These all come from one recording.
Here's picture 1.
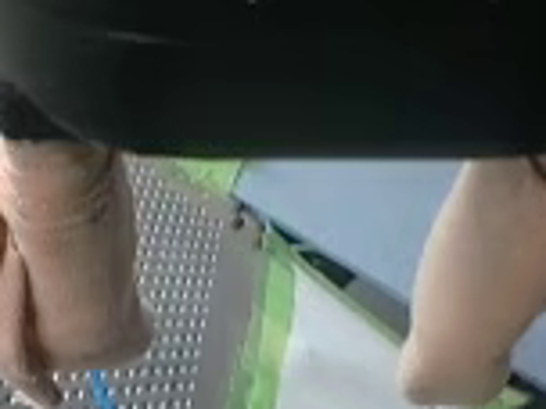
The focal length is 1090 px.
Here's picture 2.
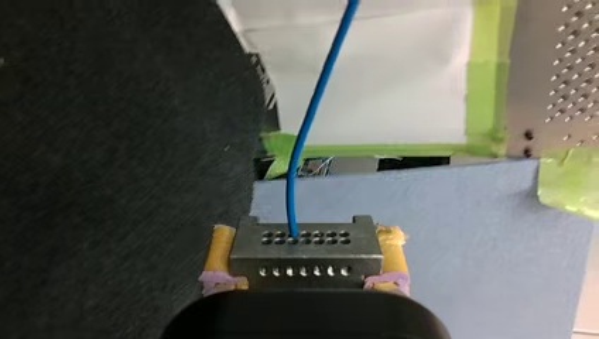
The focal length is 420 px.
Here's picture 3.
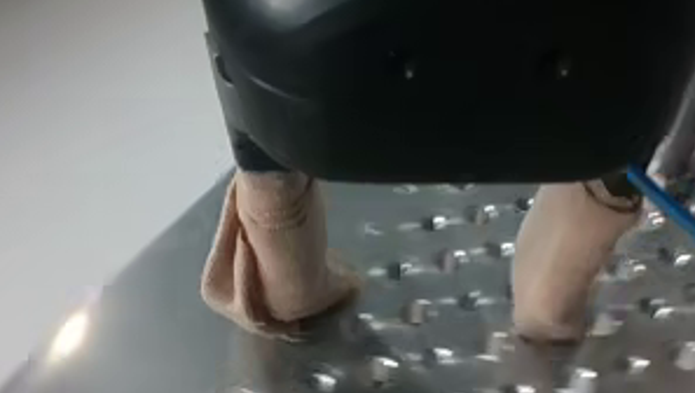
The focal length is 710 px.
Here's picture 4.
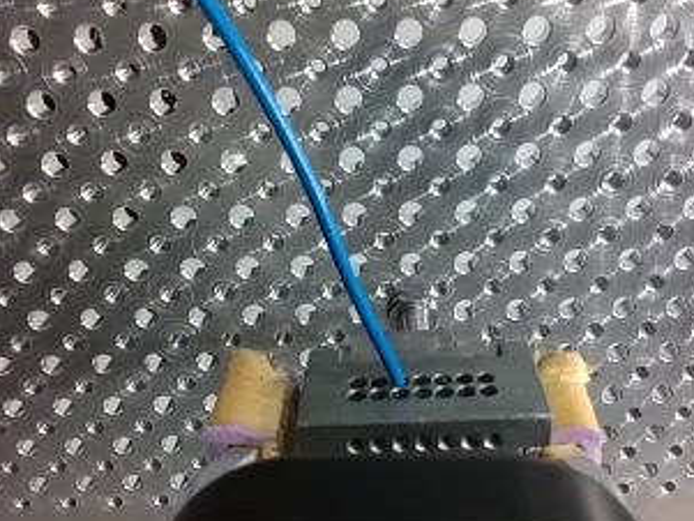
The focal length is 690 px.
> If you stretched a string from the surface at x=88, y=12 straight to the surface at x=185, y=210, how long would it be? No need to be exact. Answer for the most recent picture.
about 6 cm
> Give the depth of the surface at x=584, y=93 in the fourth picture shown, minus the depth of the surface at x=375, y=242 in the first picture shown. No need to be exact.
-92 cm
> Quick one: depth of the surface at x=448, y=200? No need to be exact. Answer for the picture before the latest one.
about 20 cm
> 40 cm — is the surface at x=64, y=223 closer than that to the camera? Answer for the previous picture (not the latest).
yes
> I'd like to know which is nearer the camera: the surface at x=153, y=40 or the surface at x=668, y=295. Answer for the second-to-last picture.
the surface at x=668, y=295
